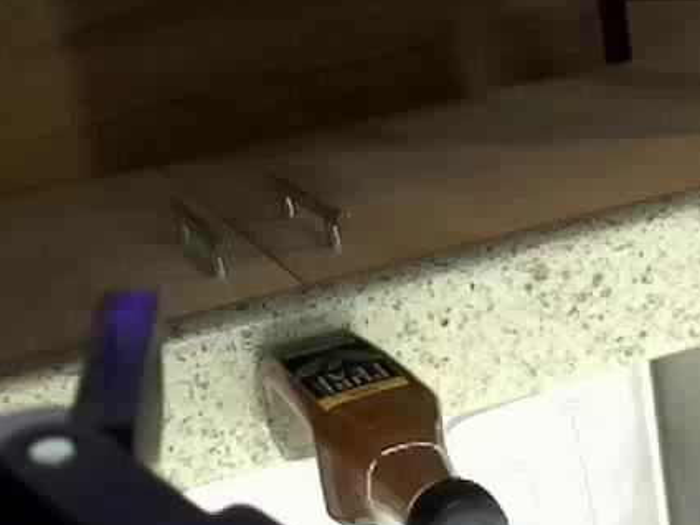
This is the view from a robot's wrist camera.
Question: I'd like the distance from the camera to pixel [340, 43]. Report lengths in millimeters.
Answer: Approximately 1573 mm.

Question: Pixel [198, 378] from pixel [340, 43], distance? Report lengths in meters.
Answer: It's about 0.970 m.

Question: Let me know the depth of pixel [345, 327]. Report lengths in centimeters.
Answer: 69.4 cm or so.

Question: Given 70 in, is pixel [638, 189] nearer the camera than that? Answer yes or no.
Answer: yes

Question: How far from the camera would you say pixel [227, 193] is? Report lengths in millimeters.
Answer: 1108 mm or so.

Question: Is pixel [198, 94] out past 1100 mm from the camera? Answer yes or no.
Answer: yes

